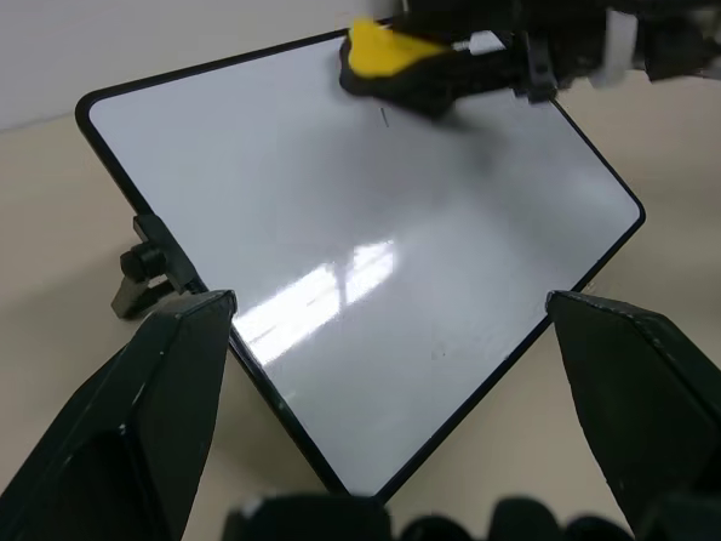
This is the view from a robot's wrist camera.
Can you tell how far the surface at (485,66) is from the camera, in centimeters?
22.4 cm.
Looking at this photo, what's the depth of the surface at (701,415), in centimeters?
6.2 cm.
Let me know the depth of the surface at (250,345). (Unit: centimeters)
17.8 cm.
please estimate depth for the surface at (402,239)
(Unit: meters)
0.226 m.
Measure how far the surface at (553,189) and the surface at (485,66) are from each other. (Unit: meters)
0.097 m.
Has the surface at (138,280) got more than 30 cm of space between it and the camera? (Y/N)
N.
